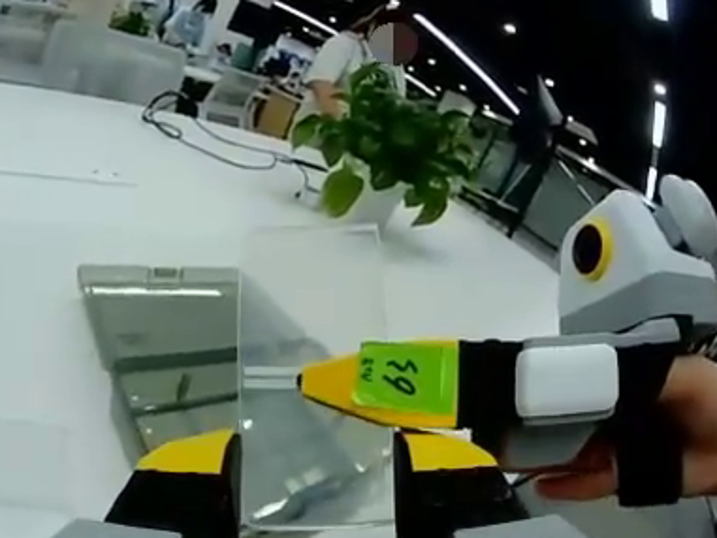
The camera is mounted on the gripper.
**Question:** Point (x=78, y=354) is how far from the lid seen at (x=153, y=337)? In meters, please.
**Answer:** About 0.060 meters

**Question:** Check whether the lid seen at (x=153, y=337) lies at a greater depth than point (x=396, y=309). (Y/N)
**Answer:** N

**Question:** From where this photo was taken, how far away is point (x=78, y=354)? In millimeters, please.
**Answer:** About 224 millimeters

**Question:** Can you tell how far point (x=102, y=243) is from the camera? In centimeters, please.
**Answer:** About 34.7 centimeters

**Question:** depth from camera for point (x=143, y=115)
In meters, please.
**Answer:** About 0.823 meters

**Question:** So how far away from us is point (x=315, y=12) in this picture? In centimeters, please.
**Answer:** About 497.5 centimeters

